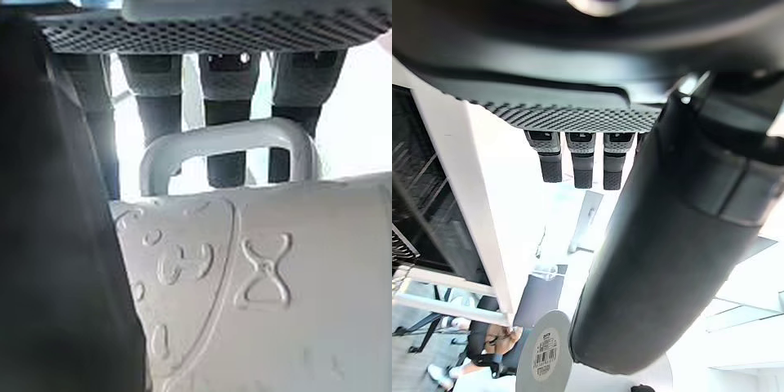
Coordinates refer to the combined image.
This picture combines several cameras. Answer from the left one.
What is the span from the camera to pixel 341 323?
0.085 meters

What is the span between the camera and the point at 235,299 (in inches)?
3.66

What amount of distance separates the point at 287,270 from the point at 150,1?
5.3cm

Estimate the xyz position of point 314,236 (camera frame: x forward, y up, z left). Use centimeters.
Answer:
(9.4, -0.7, -2.1)

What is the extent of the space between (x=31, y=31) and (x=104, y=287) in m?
0.029

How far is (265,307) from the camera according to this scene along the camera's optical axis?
9.0 cm

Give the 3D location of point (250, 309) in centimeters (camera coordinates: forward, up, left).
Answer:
(9.1, -2.0, -0.9)

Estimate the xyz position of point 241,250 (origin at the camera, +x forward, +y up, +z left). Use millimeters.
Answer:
(98, -10, -8)

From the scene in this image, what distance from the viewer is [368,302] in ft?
0.280

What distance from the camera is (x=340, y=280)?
0.290ft

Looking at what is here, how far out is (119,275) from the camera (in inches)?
2.47

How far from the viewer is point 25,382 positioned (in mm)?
54

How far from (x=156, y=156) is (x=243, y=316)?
0.066m

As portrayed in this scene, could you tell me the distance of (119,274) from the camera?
0.206 feet

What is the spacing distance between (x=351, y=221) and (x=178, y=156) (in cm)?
6.2

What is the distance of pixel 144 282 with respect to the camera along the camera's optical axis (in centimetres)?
10.3
